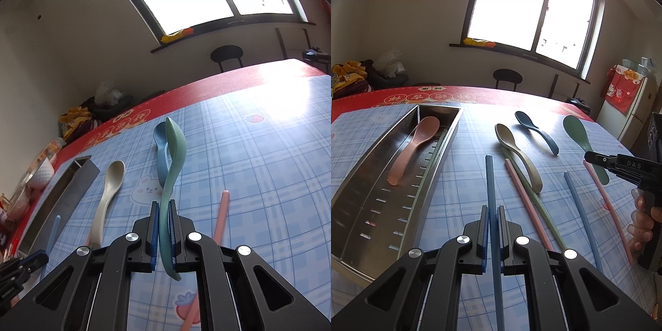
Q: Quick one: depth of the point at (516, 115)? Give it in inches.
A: about 13.8 in
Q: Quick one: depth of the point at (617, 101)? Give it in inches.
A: about 51.4 in
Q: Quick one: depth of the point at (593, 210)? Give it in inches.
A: about 7.7 in
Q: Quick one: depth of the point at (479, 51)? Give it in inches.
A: about 39.6 in
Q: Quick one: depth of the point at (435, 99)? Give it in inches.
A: about 15.4 in
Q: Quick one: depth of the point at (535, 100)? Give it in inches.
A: about 22.8 in
